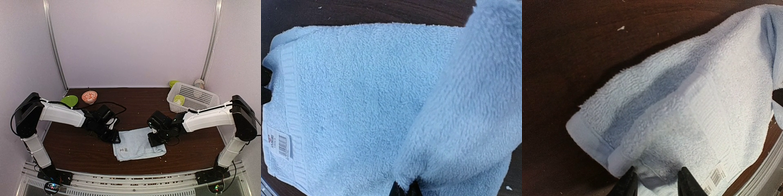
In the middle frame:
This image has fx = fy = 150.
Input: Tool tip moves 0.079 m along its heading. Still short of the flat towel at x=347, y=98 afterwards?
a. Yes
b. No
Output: b.
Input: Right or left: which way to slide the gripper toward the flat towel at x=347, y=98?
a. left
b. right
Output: a.
